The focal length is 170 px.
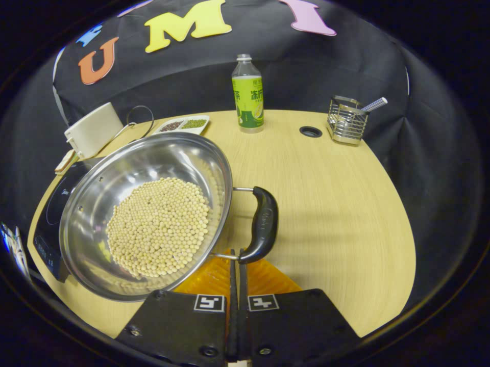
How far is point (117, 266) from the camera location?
143 millimetres

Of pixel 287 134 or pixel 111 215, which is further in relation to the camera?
pixel 287 134

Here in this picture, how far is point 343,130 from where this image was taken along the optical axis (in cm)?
30.5

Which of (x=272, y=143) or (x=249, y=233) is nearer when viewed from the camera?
(x=249, y=233)

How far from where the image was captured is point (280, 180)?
0.260 m

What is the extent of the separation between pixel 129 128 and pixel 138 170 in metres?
0.468

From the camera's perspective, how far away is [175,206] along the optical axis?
0.223 metres

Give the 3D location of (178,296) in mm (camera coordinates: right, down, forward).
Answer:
(-33, 65, 59)

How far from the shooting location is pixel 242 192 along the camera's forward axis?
248mm

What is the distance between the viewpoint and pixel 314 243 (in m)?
0.177

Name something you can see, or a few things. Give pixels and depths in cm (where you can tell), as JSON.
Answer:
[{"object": "induction cooktop", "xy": [52, 219]}, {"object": "round polished steel pot", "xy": [146, 214], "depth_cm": 21.4}, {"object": "pale wood-grain table", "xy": [330, 204], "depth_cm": 21.7}]

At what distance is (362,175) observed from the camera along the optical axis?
9.94 inches

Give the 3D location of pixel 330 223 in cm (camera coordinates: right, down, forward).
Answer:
(11.7, 5.9, 19.5)

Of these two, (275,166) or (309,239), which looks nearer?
(309,239)

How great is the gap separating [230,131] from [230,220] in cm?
27.4

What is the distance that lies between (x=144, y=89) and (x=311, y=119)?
690 mm

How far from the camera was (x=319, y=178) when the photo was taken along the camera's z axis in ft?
0.839
